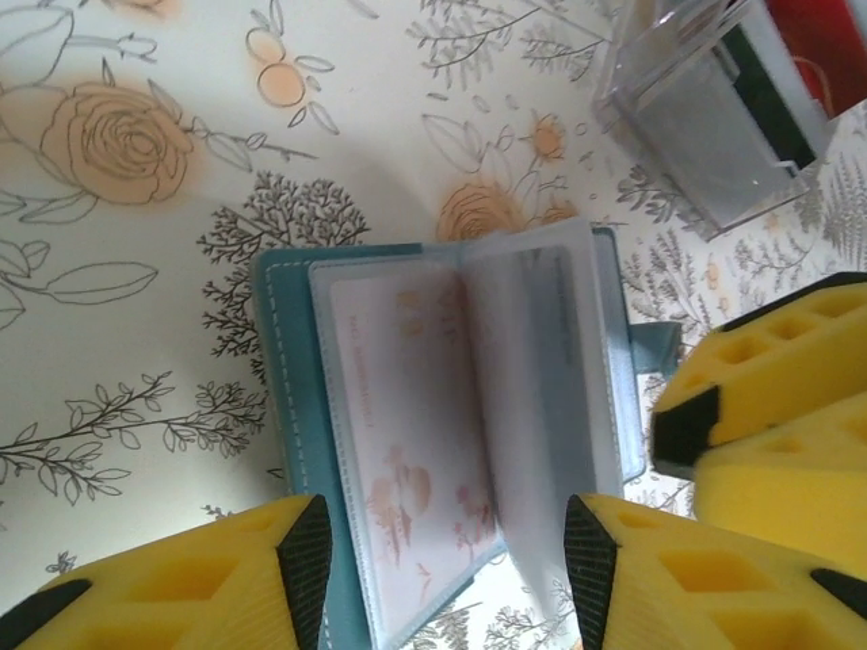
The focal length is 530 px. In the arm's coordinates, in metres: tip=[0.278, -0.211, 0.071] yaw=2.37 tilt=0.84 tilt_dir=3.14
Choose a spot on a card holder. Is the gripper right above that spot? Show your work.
Card holder: pixel (447, 406)
Going straight down, the gripper lands at: (358, 489)
Offset right in the image ≈ 0.028 m
Offset up in the image ≈ 0.017 m
Image right, in the arm's axes = (cos(yaw), sin(yaw)) = (cos(2.37), sin(2.37)) = (-0.717, 0.697)
Image up, in the arm's axes = (-sin(yaw), cos(yaw)) = (-0.697, -0.717)
Move = offset right * image right + offset up * image up = 0.028 * (-0.717, 0.697) + 0.017 * (-0.697, -0.717) = (-0.032, 0.007) m
Target = tip + move = (0.278, -0.211) + (-0.032, 0.007) = (0.246, -0.204) m
Length of the move = sqrt((-0.032)^2 + 0.007^2) = 0.033 m
Lined up (within 0.02 m)? 0.033 >= 0.02, so no
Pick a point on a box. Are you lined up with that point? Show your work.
Box: pixel (705, 149)
Going straight down, the gripper lands at: (358, 489)
Offset right in the image ≈ 0.171 m
Offset up in the image ≈ 0.122 m
Image right, in the arm's axes = (cos(yaw), sin(yaw)) = (cos(2.37), sin(2.37)) = (-0.717, 0.697)
Image up, in the arm's axes = (-sin(yaw), cos(yaw)) = (-0.697, -0.717)
Move = offset right * image right + offset up * image up = 0.171 * (-0.717, 0.697) + 0.122 * (-0.697, -0.717) = (-0.208, 0.032) m
Target = tip + move = (0.278, -0.211) + (-0.208, 0.032) = (0.070, -0.179) m
Length of the move = sqrt((-0.208)^2 + 0.032^2) = 0.210 m
Lined up (within 0.02 m)? 0.210 >= 0.02, so no
